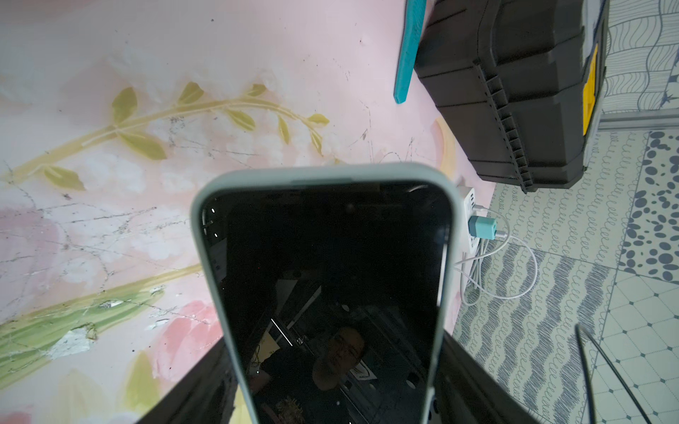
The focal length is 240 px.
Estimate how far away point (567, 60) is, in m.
0.270
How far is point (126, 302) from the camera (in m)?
0.189
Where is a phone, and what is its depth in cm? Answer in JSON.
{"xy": [359, 363], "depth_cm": 8.9}
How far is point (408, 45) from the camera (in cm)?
33.8
